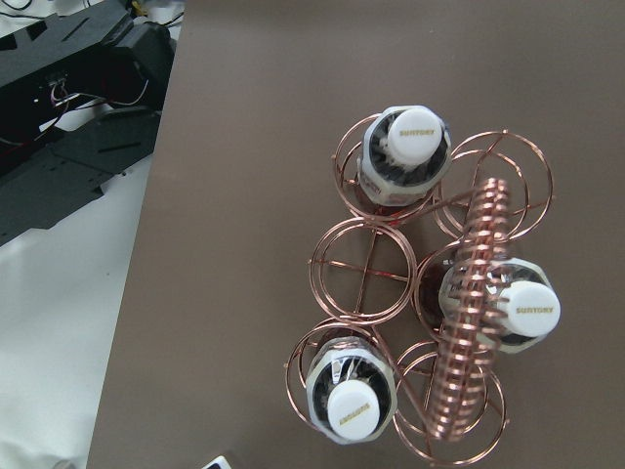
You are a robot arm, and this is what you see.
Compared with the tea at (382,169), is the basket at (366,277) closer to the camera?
No.
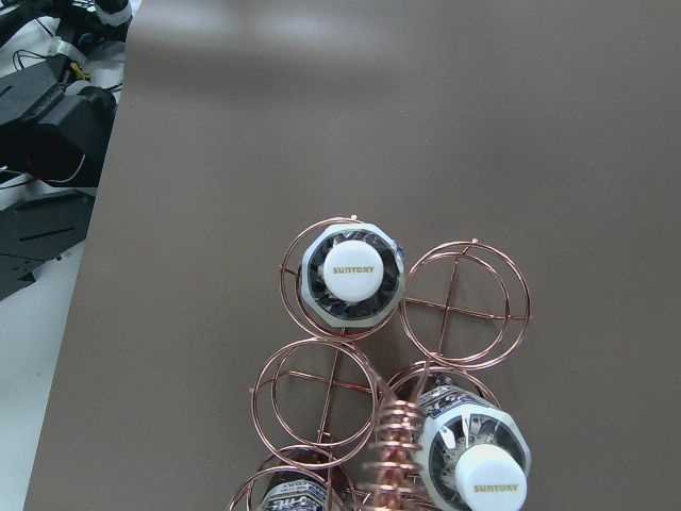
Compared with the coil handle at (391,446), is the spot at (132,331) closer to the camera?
No.
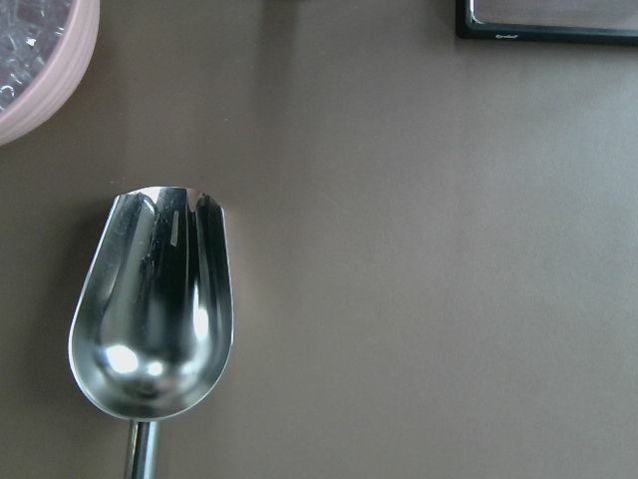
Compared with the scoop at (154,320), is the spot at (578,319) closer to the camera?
No.
